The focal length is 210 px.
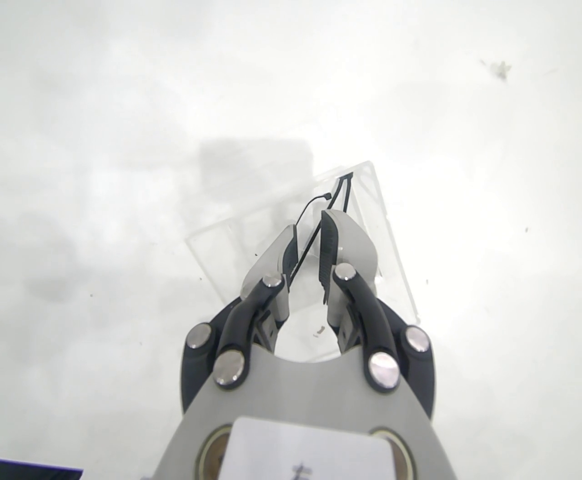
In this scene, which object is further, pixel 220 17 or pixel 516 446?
pixel 516 446

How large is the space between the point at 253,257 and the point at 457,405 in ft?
0.77

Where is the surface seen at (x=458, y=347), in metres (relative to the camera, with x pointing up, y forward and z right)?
(-0.105, 0.173, 0.128)

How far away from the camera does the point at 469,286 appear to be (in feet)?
0.52

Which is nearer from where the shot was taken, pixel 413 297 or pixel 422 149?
pixel 422 149

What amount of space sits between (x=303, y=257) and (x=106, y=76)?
154mm

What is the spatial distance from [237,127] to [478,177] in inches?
6.29

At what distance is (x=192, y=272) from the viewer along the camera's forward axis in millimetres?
140

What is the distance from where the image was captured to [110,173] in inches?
4.84

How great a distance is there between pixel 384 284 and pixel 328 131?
0.12m

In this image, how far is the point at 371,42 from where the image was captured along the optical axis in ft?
0.37

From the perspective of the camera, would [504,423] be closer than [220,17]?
No

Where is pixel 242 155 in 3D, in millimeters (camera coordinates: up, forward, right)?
(43, 125, -41)

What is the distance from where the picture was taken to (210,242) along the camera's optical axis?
0.447 ft

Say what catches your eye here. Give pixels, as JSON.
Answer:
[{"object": "clear tray", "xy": [377, 217]}]

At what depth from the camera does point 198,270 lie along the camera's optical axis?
0.14 metres

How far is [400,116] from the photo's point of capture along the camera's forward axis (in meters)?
0.12

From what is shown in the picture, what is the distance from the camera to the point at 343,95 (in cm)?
12.0
